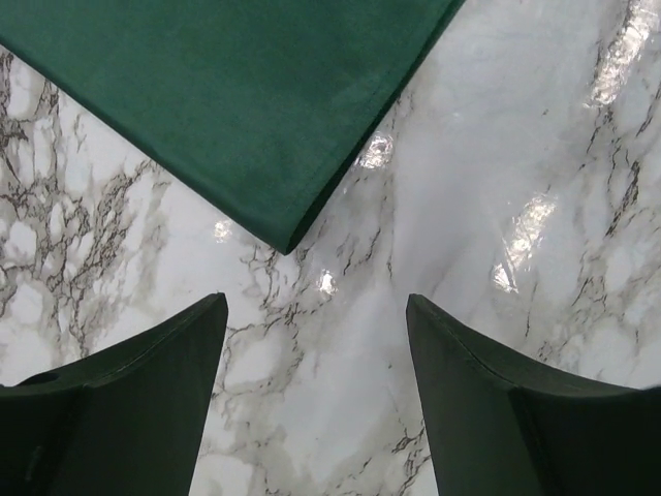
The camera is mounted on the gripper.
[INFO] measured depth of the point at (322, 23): 17.2 centimetres.
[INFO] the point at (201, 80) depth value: 19.2 centimetres.
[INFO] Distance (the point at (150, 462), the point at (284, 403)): 14.7 centimetres.
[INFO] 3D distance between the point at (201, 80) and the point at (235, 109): 2.2 centimetres.
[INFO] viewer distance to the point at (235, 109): 19.1 centimetres.
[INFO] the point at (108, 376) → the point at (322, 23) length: 16.0 centimetres.
